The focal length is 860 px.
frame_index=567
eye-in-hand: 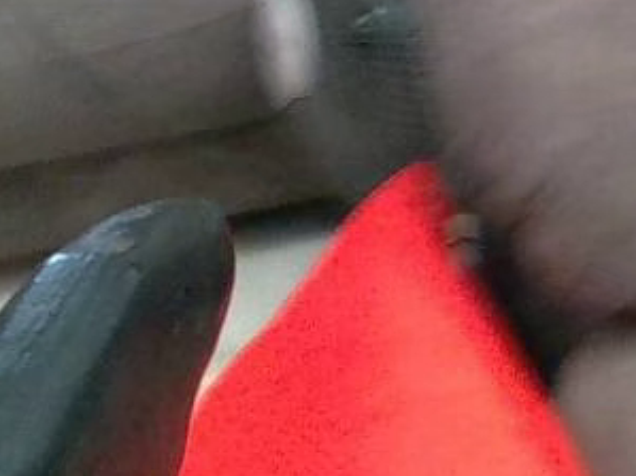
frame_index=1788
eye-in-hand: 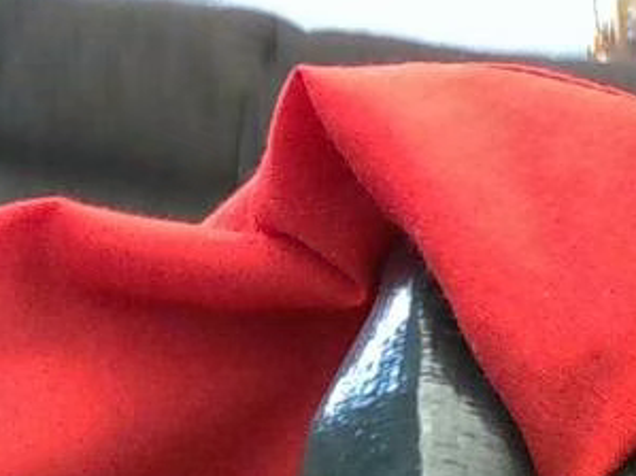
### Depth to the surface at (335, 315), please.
~9.7 cm.

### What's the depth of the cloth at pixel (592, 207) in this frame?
~6.9 cm.

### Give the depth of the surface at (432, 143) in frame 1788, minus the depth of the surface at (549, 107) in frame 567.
-27.3 cm.

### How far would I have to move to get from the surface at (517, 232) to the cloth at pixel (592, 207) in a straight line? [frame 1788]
~0.7 cm.

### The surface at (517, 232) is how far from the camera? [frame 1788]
~6.7 cm.

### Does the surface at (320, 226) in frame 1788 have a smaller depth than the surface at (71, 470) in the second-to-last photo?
No.

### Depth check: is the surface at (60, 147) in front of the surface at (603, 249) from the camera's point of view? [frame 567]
No.

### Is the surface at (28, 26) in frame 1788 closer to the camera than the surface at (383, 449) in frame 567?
No.

